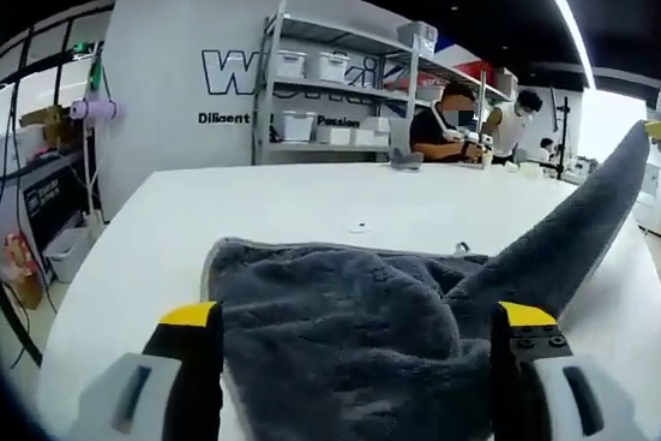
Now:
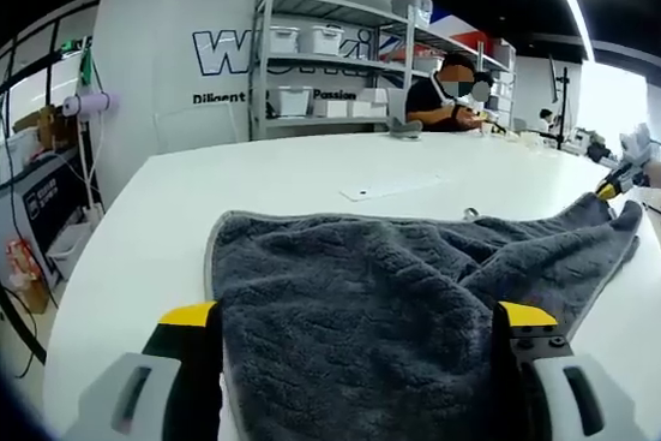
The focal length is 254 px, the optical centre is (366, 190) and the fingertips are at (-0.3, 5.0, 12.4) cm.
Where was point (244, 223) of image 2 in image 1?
[238, 250]
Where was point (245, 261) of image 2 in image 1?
[239, 286]
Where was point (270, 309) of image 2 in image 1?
[264, 332]
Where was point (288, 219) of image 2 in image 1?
[281, 246]
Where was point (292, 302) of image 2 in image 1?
[285, 326]
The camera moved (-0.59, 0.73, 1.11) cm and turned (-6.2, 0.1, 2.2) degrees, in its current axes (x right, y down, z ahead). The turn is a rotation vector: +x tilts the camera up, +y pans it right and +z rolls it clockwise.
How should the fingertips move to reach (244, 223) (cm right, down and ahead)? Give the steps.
Match in image 1: (238, 250)
Lens distortion: too large to triangulate
Estimated depth ≈ 25.9 cm
Right of the camera ≈ -13.6 cm
Down from the camera ≈ 3.6 cm
Offset = (right, down, depth) - fingertips = (-13.6, 3.6, 25.9) - (-0.3, 5.0, 12.4) = (-13.3, -1.4, 13.5) cm
If I closed now, would that point be between the fingertips? no
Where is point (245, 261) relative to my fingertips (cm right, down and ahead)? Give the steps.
Match in image 1: (239, 286)
Lens distortion: too large to triangulate
Estimated depth ≈ 21.7 cm
Right of the camera ≈ -11.6 cm
Down from the camera ≈ 6.8 cm
Offset = (right, down, depth) - fingertips = (-11.6, 6.8, 21.7) - (-0.3, 5.0, 12.4) = (-11.3, 1.8, 9.3) cm
If I closed now, would that point be between the fingertips? no
